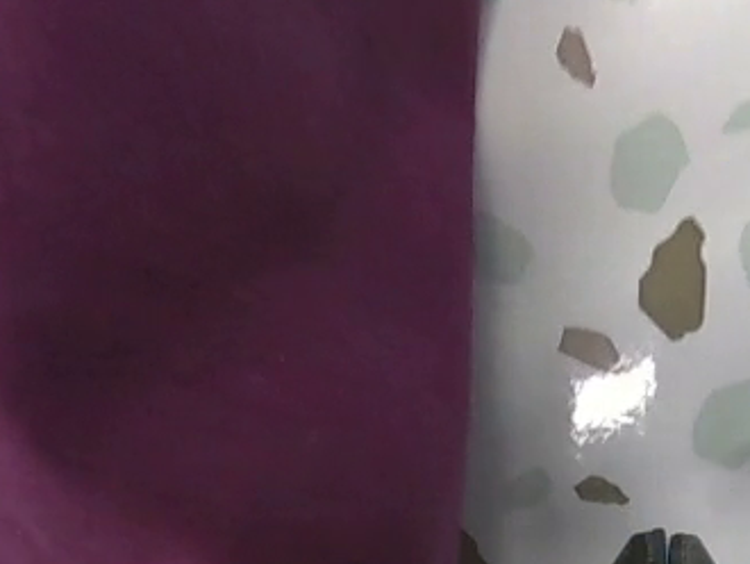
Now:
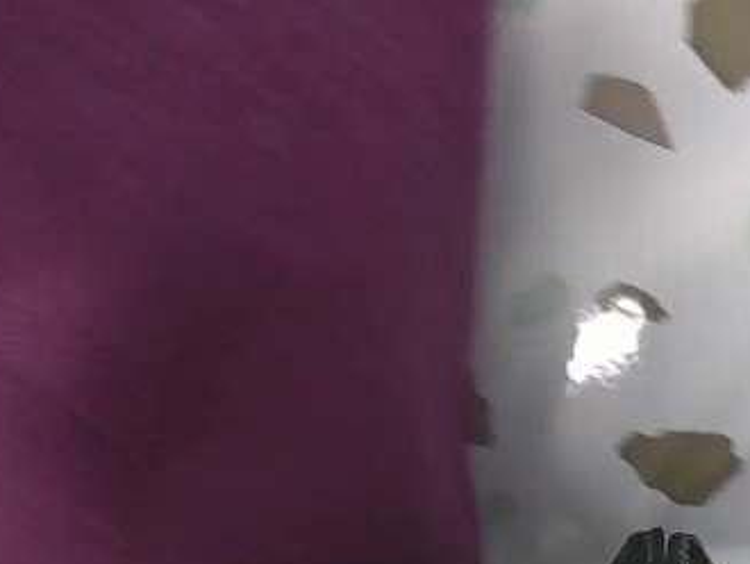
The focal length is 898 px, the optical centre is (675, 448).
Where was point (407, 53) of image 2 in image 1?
[427, 328]
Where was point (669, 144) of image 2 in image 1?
[627, 376]
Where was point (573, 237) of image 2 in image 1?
[554, 442]
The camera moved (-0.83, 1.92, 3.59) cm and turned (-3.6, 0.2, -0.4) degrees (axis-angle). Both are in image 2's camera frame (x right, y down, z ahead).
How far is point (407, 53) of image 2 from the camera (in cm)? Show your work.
In image 1: (427, 328)
Lens distortion: small
Without the rotation = (427, 328) rotated by (3.6, -0.2, 0.4) degrees = (422, 268)
Shift in y = 268 − 53 = 215 px
Pixels from centre = 268 − 448 = -180 px
Depth = (focal length × move down − pixels from centre × move ahead) ÷ shift = (898 × 1.92 − (-180) × 3.59) ÷ 215 = (1724.16 − (-646.2)) ÷ 215 = 2370.36 ÷ 215 = 11.0 cm
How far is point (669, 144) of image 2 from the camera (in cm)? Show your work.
In image 1: (627, 376)
Lens distortion: small
Without the rotation = (627, 376) rotated by (3.6, -0.2, 0.4) degrees = (624, 318)
Shift in y = 318 − 144 = 174 px
Pixels from centre = 318 − 448 = -130 px
Depth = (focal length × move down − pixels from centre × move ahead) ÷ shift = (898 × 1.92 − (-130) × 3.59) ÷ 174 = (1724.16 − (-466.7)) ÷ 174 = 2190.86 ÷ 174 = 12.6 cm
